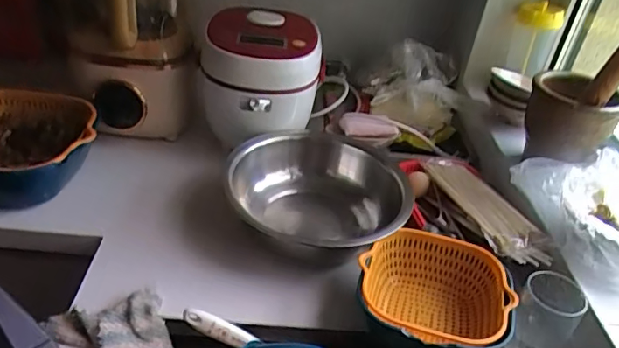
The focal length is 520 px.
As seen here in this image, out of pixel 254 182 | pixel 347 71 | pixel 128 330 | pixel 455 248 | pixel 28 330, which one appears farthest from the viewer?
pixel 347 71

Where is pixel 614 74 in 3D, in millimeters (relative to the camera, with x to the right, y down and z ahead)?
(413, -134, 701)

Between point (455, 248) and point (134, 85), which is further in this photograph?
point (134, 85)

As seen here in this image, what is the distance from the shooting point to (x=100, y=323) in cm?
59.4

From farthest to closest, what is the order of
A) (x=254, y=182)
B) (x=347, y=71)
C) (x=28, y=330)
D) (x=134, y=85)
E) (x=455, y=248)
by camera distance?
(x=347, y=71) > (x=134, y=85) > (x=254, y=182) > (x=455, y=248) > (x=28, y=330)

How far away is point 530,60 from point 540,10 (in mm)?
183

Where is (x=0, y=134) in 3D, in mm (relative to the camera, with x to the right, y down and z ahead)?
(-511, -66, 857)

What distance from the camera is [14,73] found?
1142mm

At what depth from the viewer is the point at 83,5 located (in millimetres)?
915

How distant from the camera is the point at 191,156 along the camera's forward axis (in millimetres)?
965

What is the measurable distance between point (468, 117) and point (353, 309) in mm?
496

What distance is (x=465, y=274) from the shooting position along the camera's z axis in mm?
700

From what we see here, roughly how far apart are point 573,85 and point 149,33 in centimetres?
70.1

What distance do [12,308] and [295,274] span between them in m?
0.479

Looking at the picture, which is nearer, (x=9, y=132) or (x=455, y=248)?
(x=455, y=248)

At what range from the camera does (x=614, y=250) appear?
626 mm

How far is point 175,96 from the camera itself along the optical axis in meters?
0.911

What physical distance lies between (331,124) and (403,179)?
0.306 meters

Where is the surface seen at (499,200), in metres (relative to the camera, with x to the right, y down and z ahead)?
(0.284, 0.040, 0.775)

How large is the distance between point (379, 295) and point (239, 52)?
44.3 cm

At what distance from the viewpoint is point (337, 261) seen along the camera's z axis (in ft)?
2.425

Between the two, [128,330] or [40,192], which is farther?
[40,192]

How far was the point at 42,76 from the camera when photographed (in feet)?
3.674
